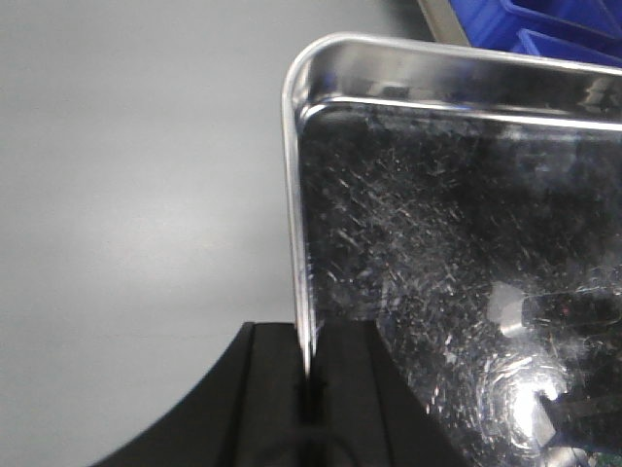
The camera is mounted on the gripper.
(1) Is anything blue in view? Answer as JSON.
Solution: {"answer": "yes"}
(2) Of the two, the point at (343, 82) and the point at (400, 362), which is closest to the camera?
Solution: The point at (400, 362), it seems.
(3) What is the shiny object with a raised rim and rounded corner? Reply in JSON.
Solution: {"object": "tray"}
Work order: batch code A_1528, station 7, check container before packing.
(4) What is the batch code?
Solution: The batch code is A_1528.
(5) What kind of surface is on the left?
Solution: It is a plain, smooth grey surface.
